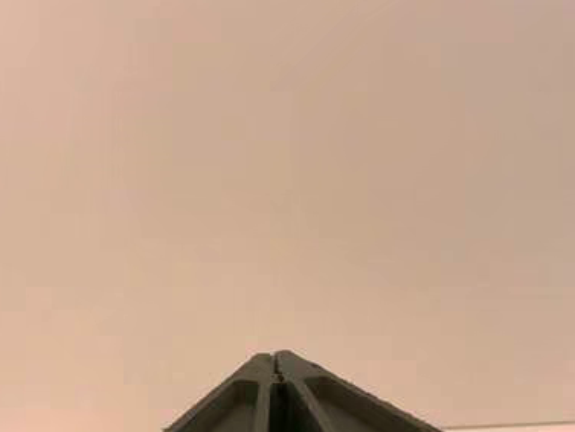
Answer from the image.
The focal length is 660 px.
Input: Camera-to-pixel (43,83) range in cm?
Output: ~54.5 centimeters.
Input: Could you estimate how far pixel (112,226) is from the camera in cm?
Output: ~58.8 centimeters.
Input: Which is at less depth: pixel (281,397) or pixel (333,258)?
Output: Pixel (281,397).
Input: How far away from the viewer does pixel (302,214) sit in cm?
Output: ~59.2 centimeters.
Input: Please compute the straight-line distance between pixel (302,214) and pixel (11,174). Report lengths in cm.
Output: ~25.9 centimeters.
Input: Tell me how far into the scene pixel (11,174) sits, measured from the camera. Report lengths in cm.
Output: ~56.8 centimeters.
